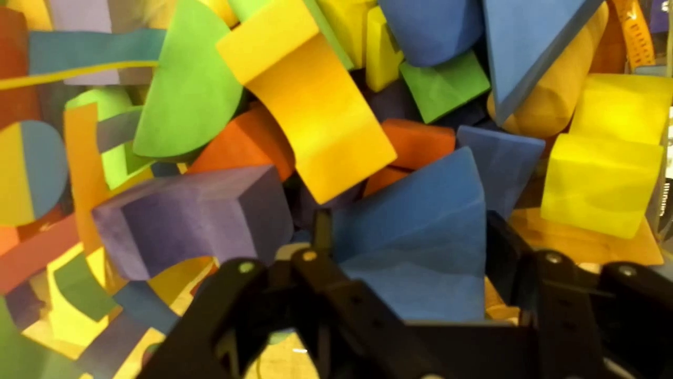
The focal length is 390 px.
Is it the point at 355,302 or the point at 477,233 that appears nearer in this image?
the point at 355,302

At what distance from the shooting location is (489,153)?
18.6cm

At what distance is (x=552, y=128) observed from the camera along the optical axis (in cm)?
17.5

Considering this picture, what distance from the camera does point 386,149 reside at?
0.17 meters

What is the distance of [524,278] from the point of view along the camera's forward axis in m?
0.13

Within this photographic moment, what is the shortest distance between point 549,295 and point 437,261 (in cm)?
6.7

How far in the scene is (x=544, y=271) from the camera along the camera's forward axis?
116 mm

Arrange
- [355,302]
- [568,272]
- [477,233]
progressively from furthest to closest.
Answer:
1. [477,233]
2. [568,272]
3. [355,302]

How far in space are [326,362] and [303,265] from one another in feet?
0.09

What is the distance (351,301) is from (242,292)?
0.099 feet

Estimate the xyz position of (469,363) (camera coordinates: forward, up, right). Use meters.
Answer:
(0.083, -0.037, 0.028)

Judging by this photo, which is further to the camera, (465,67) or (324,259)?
(465,67)

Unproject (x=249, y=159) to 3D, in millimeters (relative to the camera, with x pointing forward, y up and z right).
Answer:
(182, 14, -41)

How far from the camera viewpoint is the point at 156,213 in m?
0.17

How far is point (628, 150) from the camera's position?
16.0cm

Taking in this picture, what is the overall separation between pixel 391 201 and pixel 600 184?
0.283ft

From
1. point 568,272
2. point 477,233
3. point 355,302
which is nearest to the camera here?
point 355,302

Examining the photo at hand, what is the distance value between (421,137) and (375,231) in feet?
0.18

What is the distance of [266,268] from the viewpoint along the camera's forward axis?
0.12m

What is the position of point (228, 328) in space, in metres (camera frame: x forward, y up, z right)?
(0.091, -0.033, -0.026)

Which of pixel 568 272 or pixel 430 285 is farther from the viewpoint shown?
pixel 430 285

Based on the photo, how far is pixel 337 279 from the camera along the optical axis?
107mm
